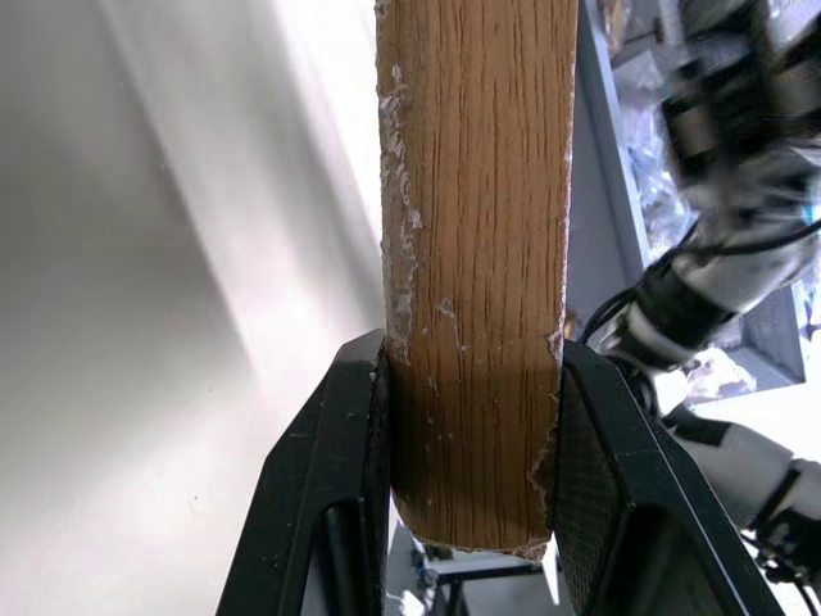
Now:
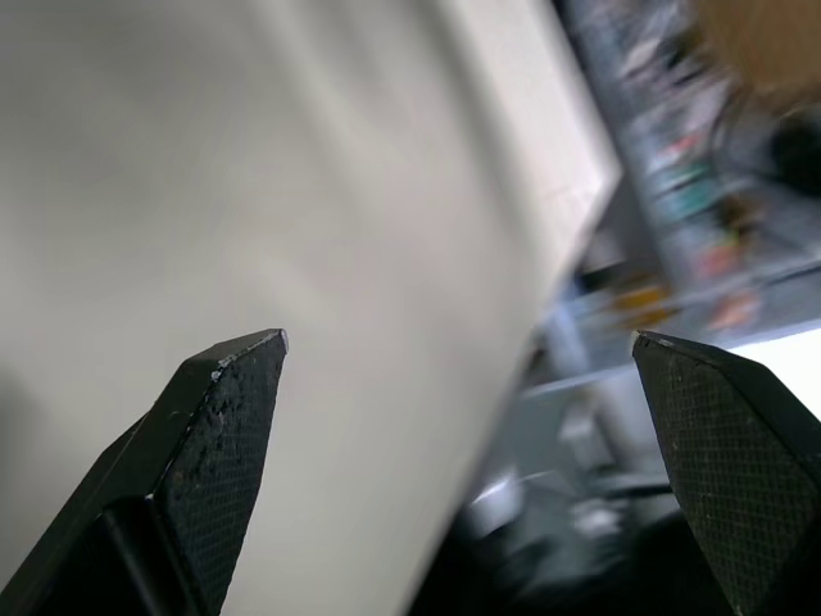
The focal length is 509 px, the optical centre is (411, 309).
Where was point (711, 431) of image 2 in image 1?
on the gripper
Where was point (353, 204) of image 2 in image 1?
[252, 357]
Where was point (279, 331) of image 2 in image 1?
on the gripper
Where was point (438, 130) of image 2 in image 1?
[348, 243]
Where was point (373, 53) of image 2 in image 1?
[291, 157]
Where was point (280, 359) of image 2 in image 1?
on the gripper
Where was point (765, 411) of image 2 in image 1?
on the gripper
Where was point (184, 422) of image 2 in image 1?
on the gripper
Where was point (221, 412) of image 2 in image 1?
on the gripper
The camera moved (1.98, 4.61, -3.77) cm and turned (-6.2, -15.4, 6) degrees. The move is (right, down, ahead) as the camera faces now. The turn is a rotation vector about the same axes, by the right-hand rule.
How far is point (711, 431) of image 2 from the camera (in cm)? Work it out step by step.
In image 1: it moves with the camera, so can't triangulate
Estimated depth ~ 7.5 cm
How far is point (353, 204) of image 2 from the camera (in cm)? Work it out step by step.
In image 1: (252, 357)
Lens distortion: small
Without the rotation = (252, 357) rotated by (6.2, 15.4, -6) degrees = (397, 309)
Parallax in y = 309 - 204 = 105 px
Pixels from centre = 309 - 309 = 0 px
Depth = (focal length * move down - pixels from centre * move ahead) / parallax = (509 * 4.61 - 0 * (-3.77)) / 105 = (2346.49 - 0) / 105 = 2346.49 / 105 = 22.3 cm
